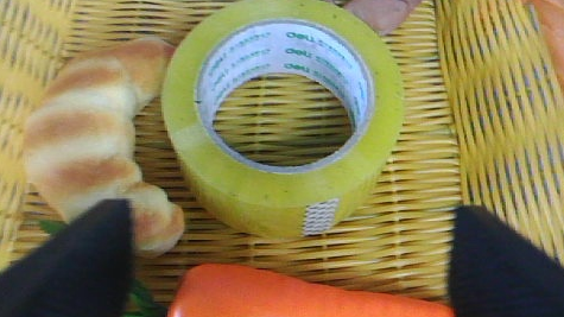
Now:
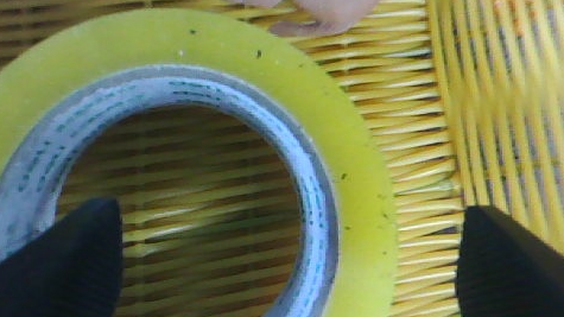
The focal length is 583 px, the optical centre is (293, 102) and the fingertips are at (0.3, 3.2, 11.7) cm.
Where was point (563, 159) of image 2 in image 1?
[512, 97]
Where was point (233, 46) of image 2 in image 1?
[322, 12]
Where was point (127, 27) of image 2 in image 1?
[268, 1]
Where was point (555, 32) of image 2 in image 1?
[505, 30]
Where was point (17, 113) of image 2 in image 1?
[213, 34]
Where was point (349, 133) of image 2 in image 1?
[380, 54]
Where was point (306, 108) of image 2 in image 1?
[358, 41]
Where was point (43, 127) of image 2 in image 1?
[225, 42]
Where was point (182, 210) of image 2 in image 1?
[282, 130]
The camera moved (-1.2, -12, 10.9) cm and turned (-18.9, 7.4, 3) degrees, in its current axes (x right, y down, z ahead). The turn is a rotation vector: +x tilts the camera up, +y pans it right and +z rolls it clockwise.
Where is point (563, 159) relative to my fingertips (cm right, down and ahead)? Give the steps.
Match in image 1: (512, 97)
Lens distortion: small
Without the rotation = (512, 97) rotated by (18.9, -7.4, -3) degrees = (434, -109)
Parallax in y = -109 - 159 = -268 px
Pixels from centre = -109 - 102 = -211 px
Depth = (focal length · move down - pixels from centre · move ahead) / parallax = (583 · (-12) - (-211) · 10.9) / (-268) = (-6996 - (-2299.9)) / (-268) = -4696.1 / (-268) = 17.5 cm
Right of the camera = (x - centre x) · depth / focal length = (563 - 293) · 17.5 / 583 = 8.1 cm
Down from the camera = (y - centre y) · depth / focal length = (159 - 102) · 17.5 / 583 = 1.7 cm
Offset = (right, down, depth) - fingertips = (8.1, 1.7, 17.5) - (0.3, 3.2, 11.7) = (7.8, -1.5, 5.8) cm
Between the fingers? no
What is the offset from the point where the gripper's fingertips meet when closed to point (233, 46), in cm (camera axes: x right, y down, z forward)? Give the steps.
Match in image 1: (322, 12)
Lens distortion: small
Without the rotation = (322, 12) rotated by (18.9, -7.4, -3) degrees = (234, -204)
Parallax in y = -204 - 46 = -250 px
Pixels from centre = -204 - 102 = -306 px
Depth = (focal length · move down - pixels from centre · move ahead) / parallax = (583 · (-12) - (-306) · 10.9) / (-250) = (-6996 - (-3335.4)) / (-250) = -3660.6 / (-250) = 14.6 cm
Right of the camera = (x - centre x) · depth / focal length = (233 - 293) · 14.6 / 583 = -1.5 cm
Down from the camera = (y - centre y) · depth / focal length = (46 - 102) · 14.6 / 583 = -1.4 cm
Offset = (right, down, depth) - fingertips = (-1.5, -1.4, 14.6) - (0.3, 3.2, 11.7) = (-1.8, -4.6, 2.9) cm
Between the fingers? no
